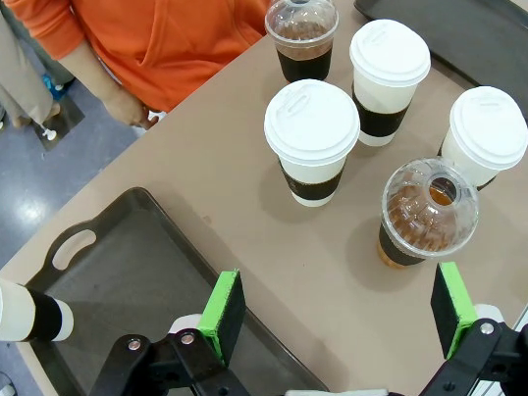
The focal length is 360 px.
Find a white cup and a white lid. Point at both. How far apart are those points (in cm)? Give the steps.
White cup: at (486, 140), depth ~ 27.9 cm
White lid: at (311, 116), depth ~ 32.3 cm
Gap across the image ~ 16.5 cm
Depth gap = 32.3 - 27.9 = 4.4 cm
Total distance = sqrt(gap across the image**2 + depth gap**2) = sqrt(16.5**2 + 4.4**2) = 17.1 cm
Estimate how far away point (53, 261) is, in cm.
47.8
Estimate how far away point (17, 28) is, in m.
1.449
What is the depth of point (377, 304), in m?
0.390
